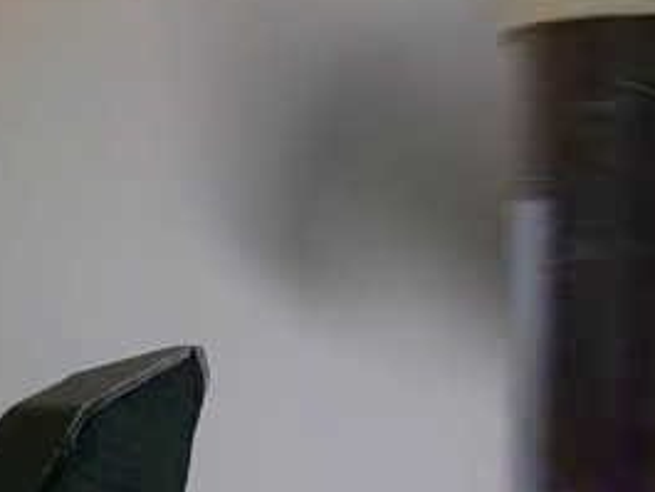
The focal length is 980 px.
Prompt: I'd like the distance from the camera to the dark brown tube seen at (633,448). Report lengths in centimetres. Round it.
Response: 10

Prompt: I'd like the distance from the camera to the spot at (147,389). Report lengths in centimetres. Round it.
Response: 9

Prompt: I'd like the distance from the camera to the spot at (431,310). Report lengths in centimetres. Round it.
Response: 13

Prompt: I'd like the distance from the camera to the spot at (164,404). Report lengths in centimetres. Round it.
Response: 9

